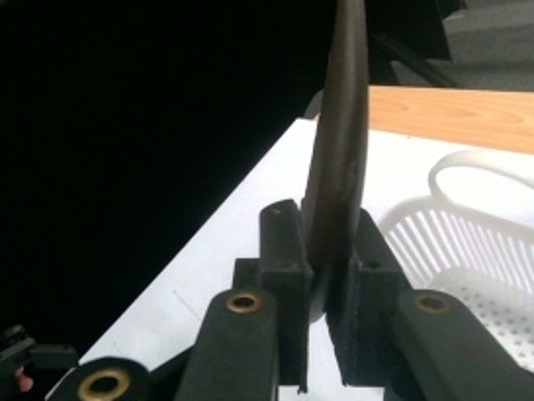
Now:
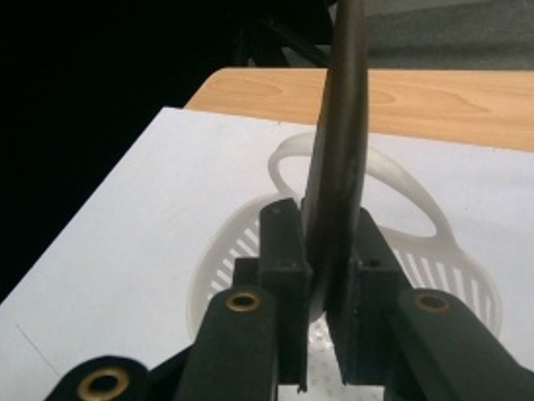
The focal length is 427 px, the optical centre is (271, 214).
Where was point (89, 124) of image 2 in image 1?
[212, 129]
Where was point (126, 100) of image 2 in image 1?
[245, 109]
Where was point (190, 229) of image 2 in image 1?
hidden
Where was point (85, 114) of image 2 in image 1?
[210, 120]
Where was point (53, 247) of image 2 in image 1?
[202, 232]
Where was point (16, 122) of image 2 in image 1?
[156, 125]
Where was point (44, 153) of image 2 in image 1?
[174, 153]
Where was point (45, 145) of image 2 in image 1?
[176, 146]
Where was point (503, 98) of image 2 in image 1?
out of view
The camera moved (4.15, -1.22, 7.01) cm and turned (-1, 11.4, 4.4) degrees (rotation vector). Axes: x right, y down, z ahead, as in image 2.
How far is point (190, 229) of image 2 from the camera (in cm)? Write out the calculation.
Match in image 1: hidden, so can't triangulate
Depth ~ 38.7 cm
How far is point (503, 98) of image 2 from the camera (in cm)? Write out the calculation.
Match in image 1: out of view, so can't triangulate
Depth ~ 33.6 cm
